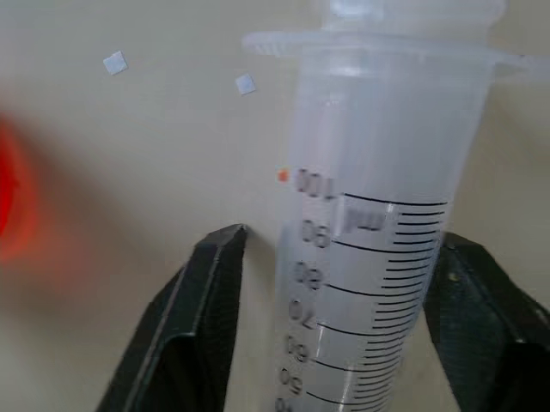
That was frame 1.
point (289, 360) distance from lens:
86 mm.
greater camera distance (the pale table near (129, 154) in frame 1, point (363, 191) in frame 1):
The pale table near (129, 154) in frame 1.
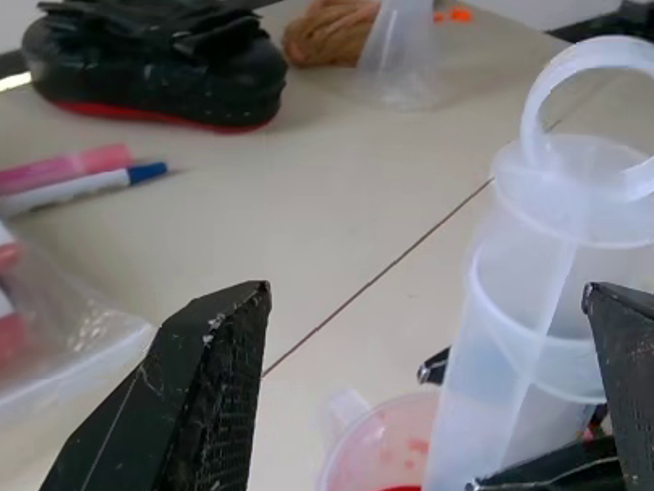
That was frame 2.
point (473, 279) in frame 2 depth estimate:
145 mm.
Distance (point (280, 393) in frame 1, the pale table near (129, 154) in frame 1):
78 mm.
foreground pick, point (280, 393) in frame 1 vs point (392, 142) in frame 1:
Point (392, 142) in frame 1.
